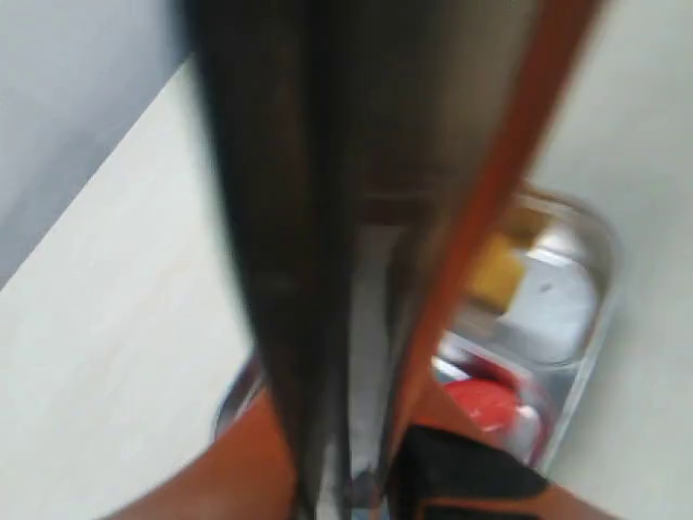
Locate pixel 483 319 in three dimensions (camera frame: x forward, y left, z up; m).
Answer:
(0.309, -0.080, -0.048)

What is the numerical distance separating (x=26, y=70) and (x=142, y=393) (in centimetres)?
32.4

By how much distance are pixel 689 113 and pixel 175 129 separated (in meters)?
0.409

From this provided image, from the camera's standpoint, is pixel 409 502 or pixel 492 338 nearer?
pixel 409 502

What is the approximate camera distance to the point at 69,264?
1.547 feet

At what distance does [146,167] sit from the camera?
49.5cm

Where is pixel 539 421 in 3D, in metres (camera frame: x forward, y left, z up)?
(0.272, -0.099, -0.094)

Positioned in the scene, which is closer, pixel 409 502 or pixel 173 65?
pixel 409 502

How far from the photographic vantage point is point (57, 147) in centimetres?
54.3

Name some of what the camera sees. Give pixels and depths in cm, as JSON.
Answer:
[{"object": "sausage", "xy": [484, 403], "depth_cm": 27.3}, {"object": "lunch box", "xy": [593, 284], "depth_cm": 29.3}]

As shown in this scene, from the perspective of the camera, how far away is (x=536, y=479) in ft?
0.217

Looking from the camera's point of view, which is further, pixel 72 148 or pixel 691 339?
pixel 72 148

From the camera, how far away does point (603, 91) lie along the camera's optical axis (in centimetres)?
34.7

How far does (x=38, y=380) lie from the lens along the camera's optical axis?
422mm

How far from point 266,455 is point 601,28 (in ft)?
1.286

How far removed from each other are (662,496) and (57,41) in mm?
572

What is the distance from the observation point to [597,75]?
1.162 feet

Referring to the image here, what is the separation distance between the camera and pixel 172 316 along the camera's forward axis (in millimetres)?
398
